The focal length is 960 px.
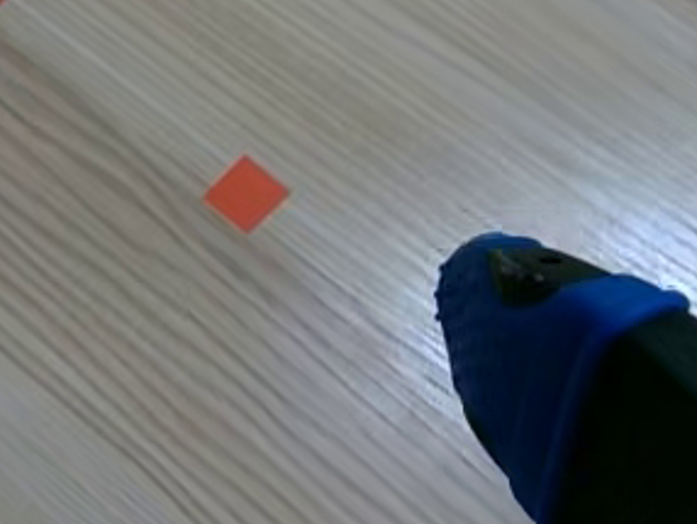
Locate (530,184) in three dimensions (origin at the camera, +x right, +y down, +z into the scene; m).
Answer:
(0.057, -0.025, 0.320)

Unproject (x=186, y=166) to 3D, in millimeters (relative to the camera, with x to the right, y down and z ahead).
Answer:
(-52, -30, 300)

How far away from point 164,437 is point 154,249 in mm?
58

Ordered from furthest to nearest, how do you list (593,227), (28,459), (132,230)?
1. (593,227)
2. (132,230)
3. (28,459)

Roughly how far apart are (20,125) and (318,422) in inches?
5.22

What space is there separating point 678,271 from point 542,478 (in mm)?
230

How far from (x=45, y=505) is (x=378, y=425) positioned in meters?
0.098

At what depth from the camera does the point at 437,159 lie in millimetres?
317

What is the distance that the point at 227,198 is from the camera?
299mm

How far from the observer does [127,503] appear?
0.863 ft

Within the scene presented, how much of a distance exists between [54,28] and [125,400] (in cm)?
12.9

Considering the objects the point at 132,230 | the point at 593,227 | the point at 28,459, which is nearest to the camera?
the point at 28,459

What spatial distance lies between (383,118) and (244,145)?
1.86 inches

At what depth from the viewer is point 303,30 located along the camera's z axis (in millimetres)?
325

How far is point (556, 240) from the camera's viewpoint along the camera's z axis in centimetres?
31.5

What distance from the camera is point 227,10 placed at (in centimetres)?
32.2

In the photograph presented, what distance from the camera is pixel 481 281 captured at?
0.370 feet

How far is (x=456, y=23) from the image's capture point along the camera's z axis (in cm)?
33.6

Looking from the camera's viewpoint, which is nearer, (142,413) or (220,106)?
(142,413)

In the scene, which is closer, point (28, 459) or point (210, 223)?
point (28, 459)

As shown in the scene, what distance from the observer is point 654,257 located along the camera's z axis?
1.046 feet

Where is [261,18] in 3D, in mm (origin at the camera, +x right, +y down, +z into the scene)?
(-30, -83, 324)

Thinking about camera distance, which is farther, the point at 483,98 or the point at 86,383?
the point at 483,98
